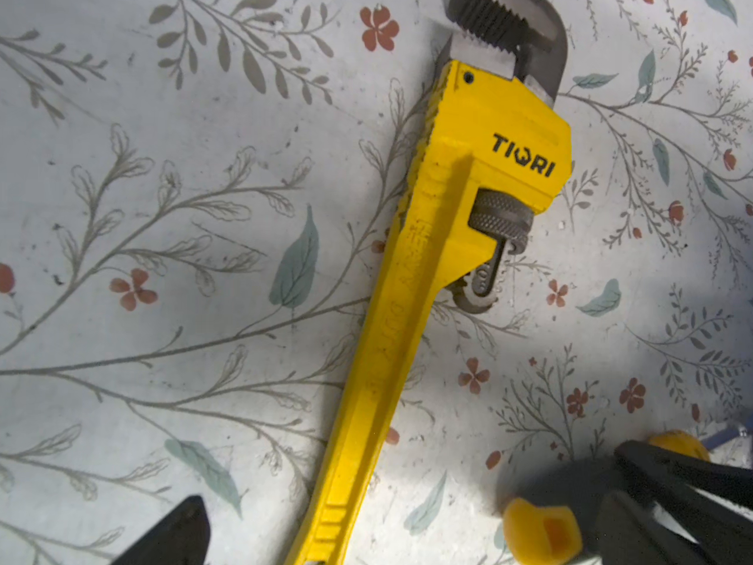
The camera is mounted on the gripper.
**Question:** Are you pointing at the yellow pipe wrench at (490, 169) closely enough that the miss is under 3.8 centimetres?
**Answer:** No

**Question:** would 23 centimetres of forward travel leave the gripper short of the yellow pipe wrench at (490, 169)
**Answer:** No

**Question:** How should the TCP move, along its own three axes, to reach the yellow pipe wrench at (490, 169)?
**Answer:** Right: 3.5 centimetres; up: 5.9 centimetres; forward: 9.2 centimetres

